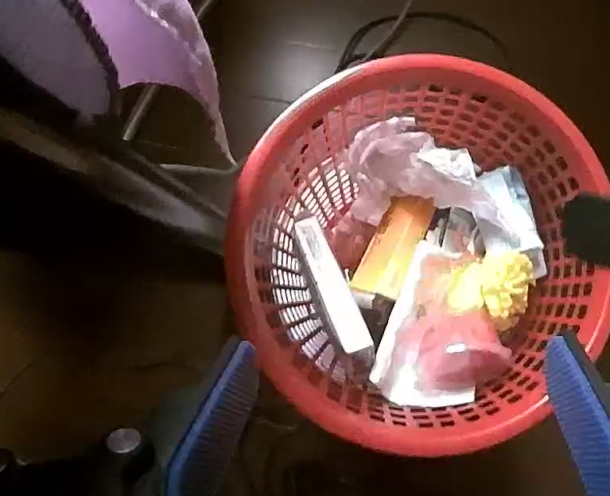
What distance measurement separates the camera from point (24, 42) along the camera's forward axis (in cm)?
8.5

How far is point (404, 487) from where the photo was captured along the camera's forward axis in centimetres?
61.1

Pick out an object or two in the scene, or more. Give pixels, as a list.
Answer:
- red mesh basket (569, 152)

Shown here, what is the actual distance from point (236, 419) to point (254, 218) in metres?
0.156

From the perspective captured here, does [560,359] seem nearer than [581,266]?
Yes

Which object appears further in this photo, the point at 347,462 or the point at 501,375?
the point at 347,462

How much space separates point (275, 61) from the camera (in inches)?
27.91

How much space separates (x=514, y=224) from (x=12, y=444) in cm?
82.4

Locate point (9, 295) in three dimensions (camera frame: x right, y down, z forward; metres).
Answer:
(-0.495, 0.085, 0.705)

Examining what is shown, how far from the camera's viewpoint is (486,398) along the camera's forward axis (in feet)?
0.845

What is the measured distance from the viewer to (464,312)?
10.75 inches

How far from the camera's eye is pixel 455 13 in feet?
2.290

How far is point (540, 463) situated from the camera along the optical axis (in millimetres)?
595

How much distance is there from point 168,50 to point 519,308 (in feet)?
0.766

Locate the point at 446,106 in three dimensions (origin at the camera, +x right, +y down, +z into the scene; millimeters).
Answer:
(83, -85, 276)

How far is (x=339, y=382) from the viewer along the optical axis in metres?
0.279

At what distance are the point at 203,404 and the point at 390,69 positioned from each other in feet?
0.694

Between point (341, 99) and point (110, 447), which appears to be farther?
point (341, 99)
